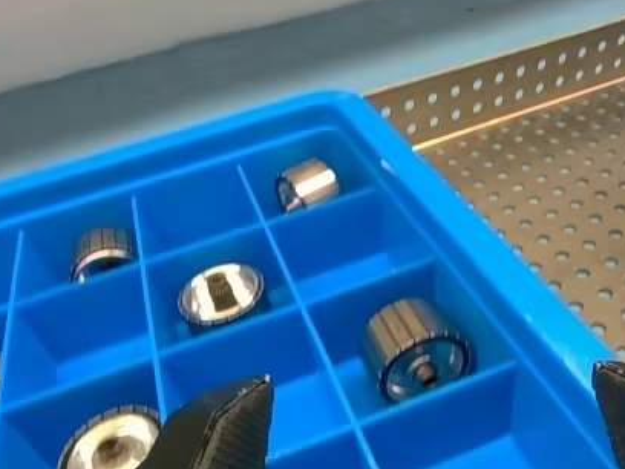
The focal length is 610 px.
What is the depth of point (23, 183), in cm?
28.5
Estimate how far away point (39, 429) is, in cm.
20.8
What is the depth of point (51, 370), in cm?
24.9
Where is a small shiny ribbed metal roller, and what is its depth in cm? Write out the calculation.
Pixel: (414, 351)
Edge pixels: (369, 365), (453, 328)
Apparent span = sqrt((453 - 369)^2 + (365 - 328)^2) = 92 px
Actual span: about 3.2 cm
Depth = focal length * actual span / apparent span = 610 * 3.2 / 92 = 21.2 cm
